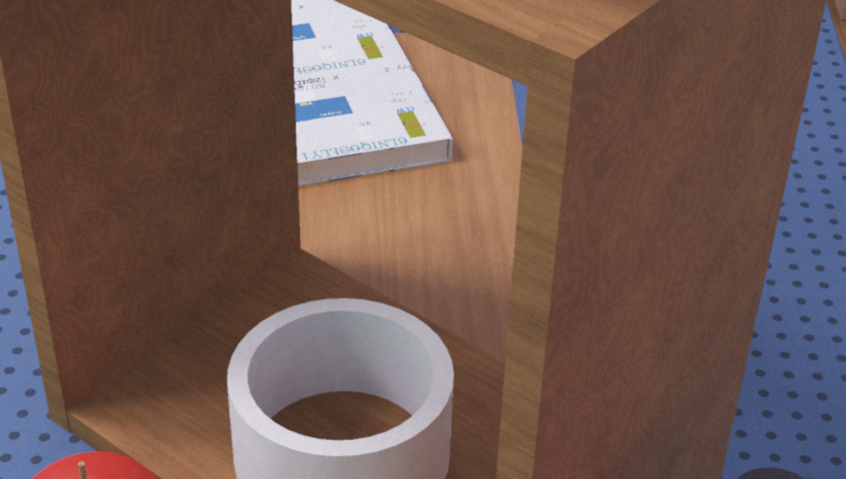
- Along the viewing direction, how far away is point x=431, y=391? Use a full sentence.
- Point x=431, y=391 has a depth from the camera of 23.3 inches.
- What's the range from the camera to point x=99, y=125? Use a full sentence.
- From the lens, point x=99, y=125 is about 23.1 inches away.
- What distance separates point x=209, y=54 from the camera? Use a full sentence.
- In this image, the depth of point x=209, y=54 is roughly 24.4 inches.
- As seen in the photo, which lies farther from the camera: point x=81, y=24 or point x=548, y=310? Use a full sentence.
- Comparing point x=81, y=24 with point x=548, y=310, the object at greater depth is point x=81, y=24.
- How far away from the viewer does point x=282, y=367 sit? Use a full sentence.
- From the viewpoint of this photo, point x=282, y=367 is 25.0 inches away.
